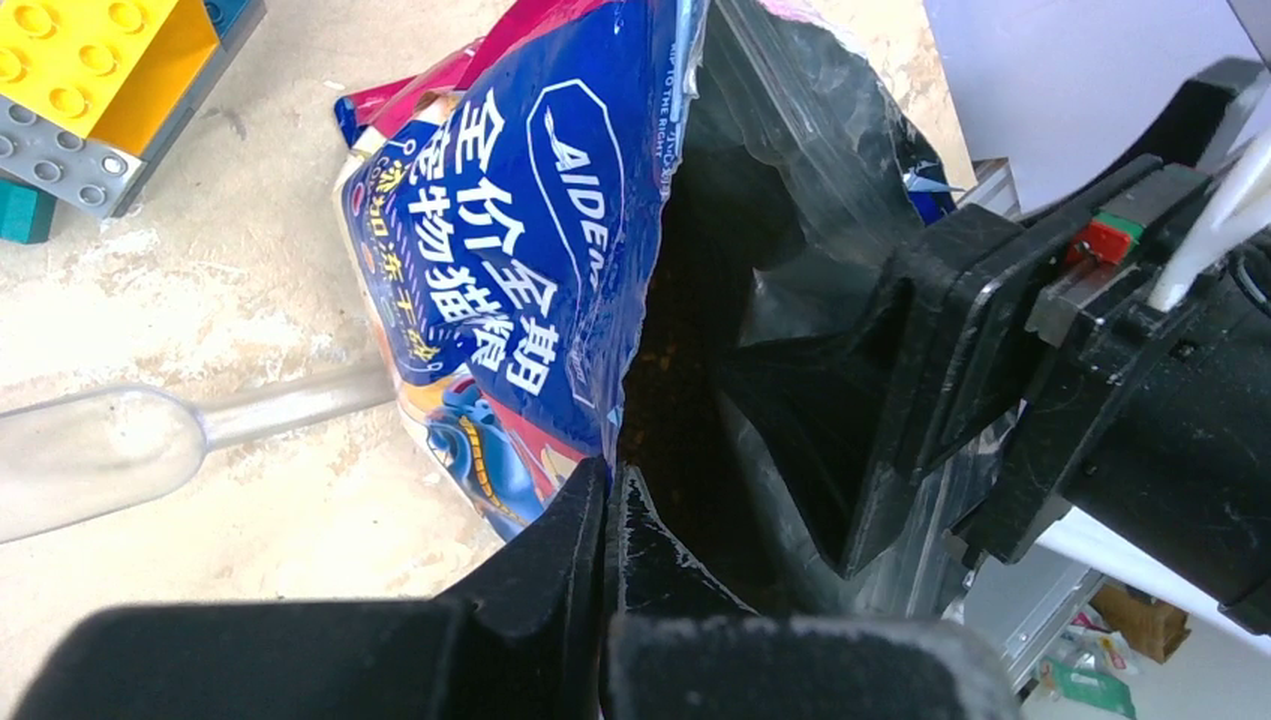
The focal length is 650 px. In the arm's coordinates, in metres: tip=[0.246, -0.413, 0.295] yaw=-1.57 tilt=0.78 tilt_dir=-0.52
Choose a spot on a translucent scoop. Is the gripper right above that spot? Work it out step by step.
Translucent scoop: pixel (104, 449)
Spot straight below the gripper: (424, 329)
Error right in the image ≈ -0.163 m
Error up in the image ≈ -0.054 m
Image right, in the arm's axes = (cos(yaw), sin(yaw)) = (cos(-1.57), sin(-1.57)) = (0.001, -1.000)
Image up, in the arm's axes = (-sin(yaw), cos(yaw)) = (1.000, 0.001)
Move = error right · image right + error up · image up = -0.163 · (0.001, -1.000) + (-0.054) · (1.000, 0.001) = (-0.054, 0.163) m
Target = tip + move = (0.246, -0.413) + (-0.054, 0.163) = (0.192, -0.250) m
Length of the move = √((-0.054)² + 0.163²) = 0.172 m
Lined up (within 0.02 m)? 0.172 ≥ 0.02, so no
